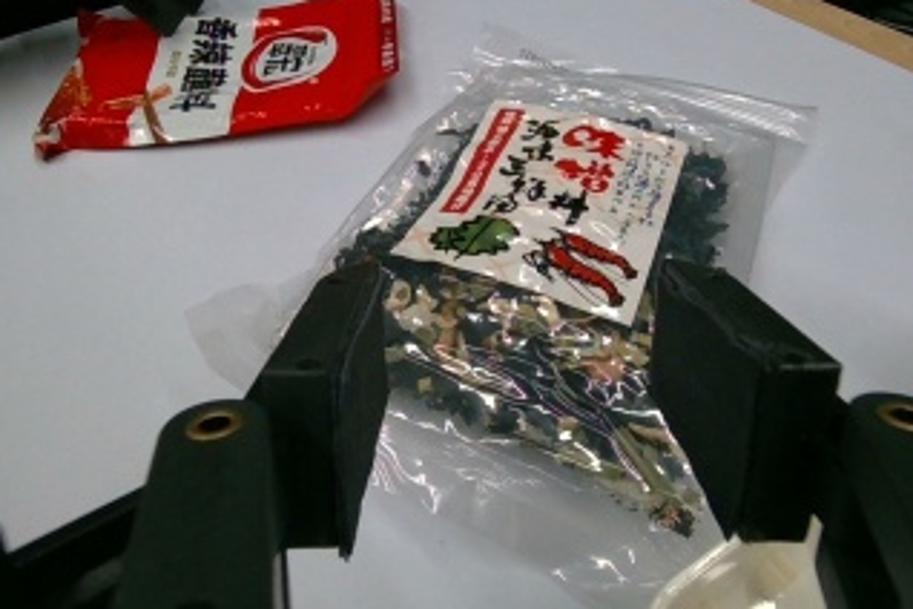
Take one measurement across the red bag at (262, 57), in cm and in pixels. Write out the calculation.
True size ≈ 20.4 cm
Edge pixels: (59, 89), (394, 38)
Apparent size = √((394 - 59)² + (89 - 38)²) = 339 px
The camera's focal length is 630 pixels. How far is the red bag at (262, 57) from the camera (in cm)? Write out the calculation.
Depth = focal length × true size / apparent size = 630 × 20.4 / 339 = 37.9 cm
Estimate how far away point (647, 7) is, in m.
0.431
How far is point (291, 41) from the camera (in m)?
0.415
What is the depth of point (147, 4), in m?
0.391
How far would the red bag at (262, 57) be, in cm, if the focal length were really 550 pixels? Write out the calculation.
Depth = focal length × true size / apparent size = 550 × 20.4 / 339 = 33.1 cm
